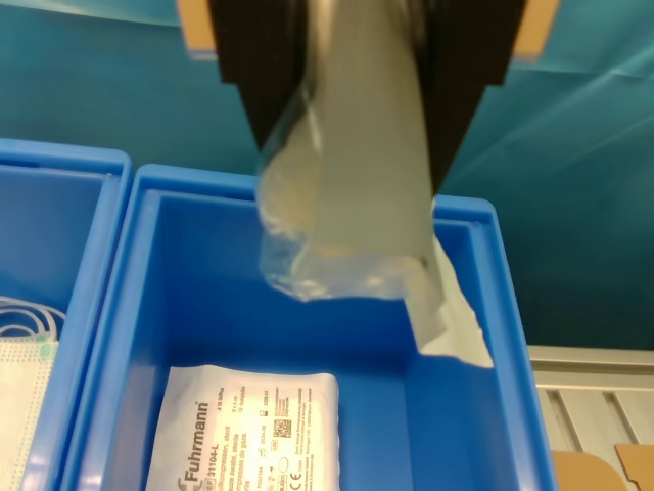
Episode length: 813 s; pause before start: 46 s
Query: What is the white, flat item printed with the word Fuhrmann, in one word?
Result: Packet
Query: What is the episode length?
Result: 813 s
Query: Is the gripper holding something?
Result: Yes, the gripper is holding something.
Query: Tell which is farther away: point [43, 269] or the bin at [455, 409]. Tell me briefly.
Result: Point [43, 269] is more distant.
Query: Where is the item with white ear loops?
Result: In the left bin
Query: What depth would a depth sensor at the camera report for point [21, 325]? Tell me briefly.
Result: It's about 0.32 meters away.
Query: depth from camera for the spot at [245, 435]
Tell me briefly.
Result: The camera is 0.28 meters from the spot at [245, 435].
